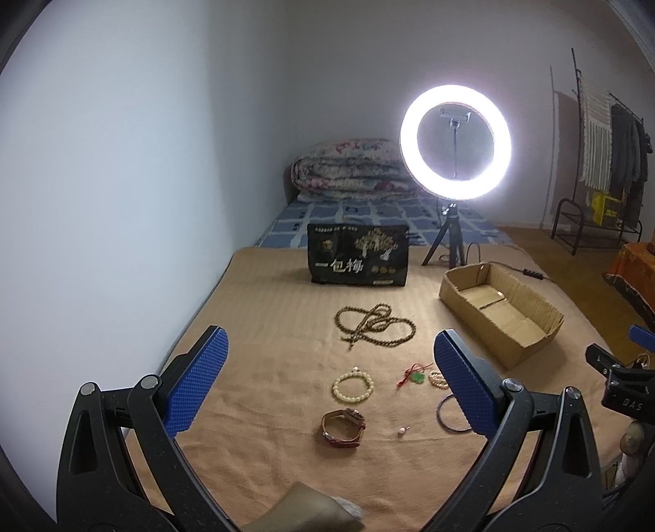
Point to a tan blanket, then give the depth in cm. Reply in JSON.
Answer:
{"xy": [254, 311], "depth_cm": 53.0}

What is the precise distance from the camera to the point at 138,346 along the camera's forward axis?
1.106ft

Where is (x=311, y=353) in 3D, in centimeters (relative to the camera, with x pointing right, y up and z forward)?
(-3.0, -16.7, 42.1)

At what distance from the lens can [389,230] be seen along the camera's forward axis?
553 mm

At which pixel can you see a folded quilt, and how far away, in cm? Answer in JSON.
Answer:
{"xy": [348, 170], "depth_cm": 126.2}

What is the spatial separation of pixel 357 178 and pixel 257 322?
39.56 inches

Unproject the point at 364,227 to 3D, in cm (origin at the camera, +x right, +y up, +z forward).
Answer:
(8.2, 7.0, 55.8)

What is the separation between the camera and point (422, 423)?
0.924 feet

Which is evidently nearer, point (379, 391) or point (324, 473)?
point (324, 473)

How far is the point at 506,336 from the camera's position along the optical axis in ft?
1.057

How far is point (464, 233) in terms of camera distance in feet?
2.914

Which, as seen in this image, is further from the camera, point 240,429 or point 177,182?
point 177,182

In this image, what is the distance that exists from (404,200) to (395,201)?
56 mm

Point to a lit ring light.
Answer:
(455, 143)

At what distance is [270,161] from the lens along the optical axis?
1071mm

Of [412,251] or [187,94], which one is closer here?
[187,94]

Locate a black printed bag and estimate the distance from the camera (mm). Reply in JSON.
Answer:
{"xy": [358, 254], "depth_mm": 585}

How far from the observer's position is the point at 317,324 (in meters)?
0.491

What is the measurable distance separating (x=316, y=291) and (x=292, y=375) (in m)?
0.243

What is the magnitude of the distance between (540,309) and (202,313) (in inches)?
29.66

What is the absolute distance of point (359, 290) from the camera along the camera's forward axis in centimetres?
58.8
